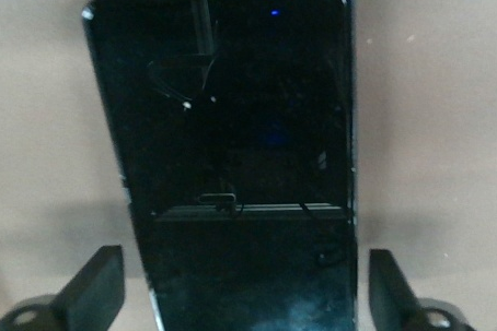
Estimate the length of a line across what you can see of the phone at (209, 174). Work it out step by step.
Real size ≈ 7.0 cm
Opposite edges: (121, 177), (356, 170)
Size in the image = √((356 - 121)² + (177 - 170)²) = 235 px
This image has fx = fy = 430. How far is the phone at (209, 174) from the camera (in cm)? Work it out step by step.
Depth = focal length · real size / size in the image = 430 · 7.0 / 235 = 12.8 cm
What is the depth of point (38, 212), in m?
0.144
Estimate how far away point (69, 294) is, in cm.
11.7
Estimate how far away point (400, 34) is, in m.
0.120
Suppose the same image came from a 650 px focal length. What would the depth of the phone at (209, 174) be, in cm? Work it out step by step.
Depth = focal length · real size / size in the image = 650 · 7.0 / 235 = 19.4 cm
